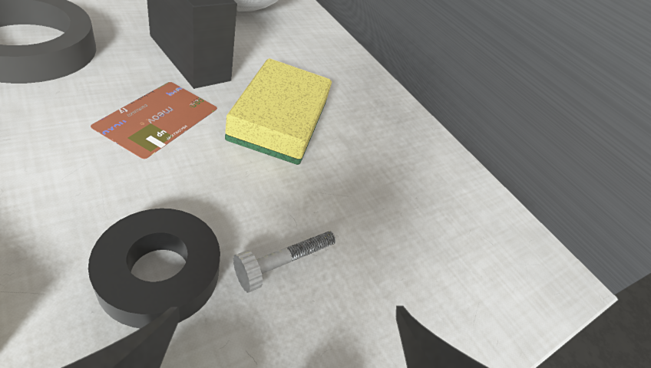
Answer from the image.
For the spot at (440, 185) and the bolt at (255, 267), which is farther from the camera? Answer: the spot at (440, 185)
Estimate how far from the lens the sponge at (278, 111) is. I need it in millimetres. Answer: 324 mm
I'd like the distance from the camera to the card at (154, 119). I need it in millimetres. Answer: 320 mm
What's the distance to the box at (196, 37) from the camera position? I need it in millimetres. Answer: 323 mm
